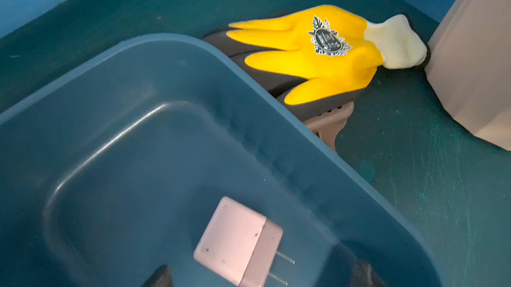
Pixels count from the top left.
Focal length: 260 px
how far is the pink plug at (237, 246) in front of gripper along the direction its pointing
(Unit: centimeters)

4.9 centimeters.

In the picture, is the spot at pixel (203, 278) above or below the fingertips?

Below.

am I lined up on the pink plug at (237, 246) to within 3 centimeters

Nope.

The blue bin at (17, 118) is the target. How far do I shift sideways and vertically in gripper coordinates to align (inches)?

Left 5.0 inches and up 1.1 inches.

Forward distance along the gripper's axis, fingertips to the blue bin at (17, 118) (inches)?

2.2 inches.

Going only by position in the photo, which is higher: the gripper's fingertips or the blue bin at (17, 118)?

The blue bin at (17, 118).

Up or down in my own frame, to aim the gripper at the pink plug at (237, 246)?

Down.

